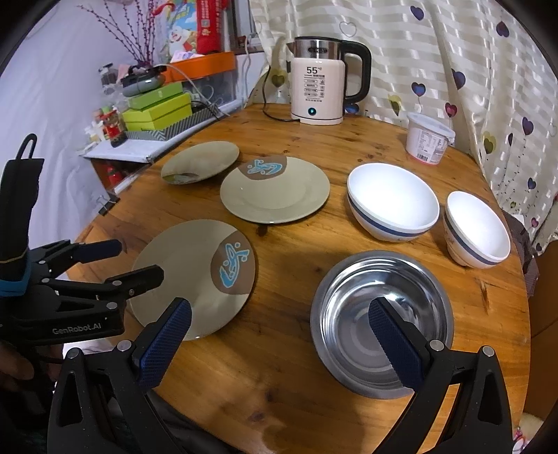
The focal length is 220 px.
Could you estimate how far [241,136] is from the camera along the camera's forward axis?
44.9 cm

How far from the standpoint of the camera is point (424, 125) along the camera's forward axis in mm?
306

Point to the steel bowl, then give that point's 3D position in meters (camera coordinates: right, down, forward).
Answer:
(352, 329), at (0.066, 0.083, 0.173)

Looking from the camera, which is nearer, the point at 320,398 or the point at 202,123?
the point at 320,398

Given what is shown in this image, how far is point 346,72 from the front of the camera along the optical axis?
1.299ft

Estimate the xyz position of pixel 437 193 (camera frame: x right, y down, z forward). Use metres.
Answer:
(0.281, -0.077, 0.298)

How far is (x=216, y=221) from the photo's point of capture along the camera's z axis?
0.254 m

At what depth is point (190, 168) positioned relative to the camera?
0.353 m

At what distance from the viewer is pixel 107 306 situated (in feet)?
0.289

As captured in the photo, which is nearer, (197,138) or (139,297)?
(139,297)

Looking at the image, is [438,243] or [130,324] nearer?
[130,324]

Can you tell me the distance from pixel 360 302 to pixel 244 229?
157 millimetres

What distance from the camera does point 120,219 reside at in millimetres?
294

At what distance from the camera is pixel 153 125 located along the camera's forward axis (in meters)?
0.473

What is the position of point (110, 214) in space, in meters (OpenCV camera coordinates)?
(-0.312, -0.042, 0.306)

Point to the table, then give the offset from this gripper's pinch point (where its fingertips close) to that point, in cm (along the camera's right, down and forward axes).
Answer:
[349,147], offset (14.4, -22.1, 26.8)

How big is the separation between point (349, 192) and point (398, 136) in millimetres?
417

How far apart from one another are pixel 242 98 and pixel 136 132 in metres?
0.432

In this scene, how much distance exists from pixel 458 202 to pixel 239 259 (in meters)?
0.282
